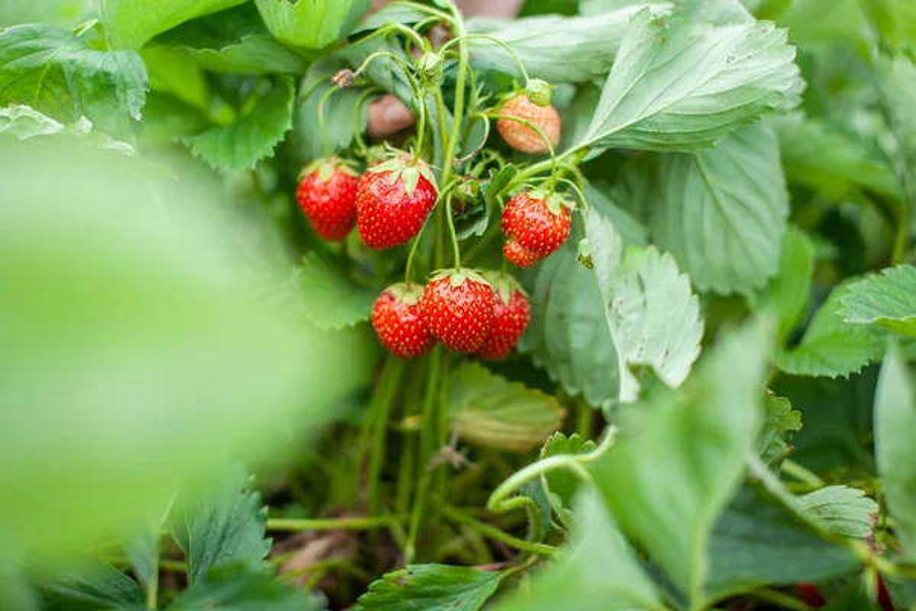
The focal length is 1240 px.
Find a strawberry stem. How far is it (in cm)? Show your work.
Pixel: (452, 231)
Edge pixels: (448, 194), (458, 269)
Apparent size = √((458 − 448)² + (269 − 194)²) = 76 px
Actual size ≈ 2.7 cm
Depth = focal length × actual size ÷ apparent size = 1240 × 2.7 ÷ 76 = 44.1 cm
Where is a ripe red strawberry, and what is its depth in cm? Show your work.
Pixel: (394, 202)
Edge pixels: (368, 246), (419, 161)
Apparent size = √((419 − 368)² + (246 − 161)²) = 99 px
Actual size ≈ 3.7 cm
Depth = focal length × actual size ÷ apparent size = 1240 × 3.7 ÷ 99 = 46.3 cm
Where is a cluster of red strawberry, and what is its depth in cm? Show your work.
Pixel: (403, 219)
Edge pixels: (306, 216), (556, 249)
Apparent size = √((556 − 306)² + (249 − 216)²) = 252 px
Actual size ≈ 9.4 cm
Depth = focal length × actual size ÷ apparent size = 1240 × 9.4 ÷ 252 = 46.3 cm
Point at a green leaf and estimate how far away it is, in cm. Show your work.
Pixel: (686, 460)
Edge pixels: (649, 555), (744, 329)
Apparent size = √((744 − 649)² + (555 − 329)²) = 245 px
Actual size ≈ 6.5 cm
Depth = focal length × actual size ÷ apparent size = 1240 × 6.5 ÷ 245 = 32.9 cm
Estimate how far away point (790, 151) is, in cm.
59.3
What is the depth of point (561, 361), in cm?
53.5
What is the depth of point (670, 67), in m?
0.47
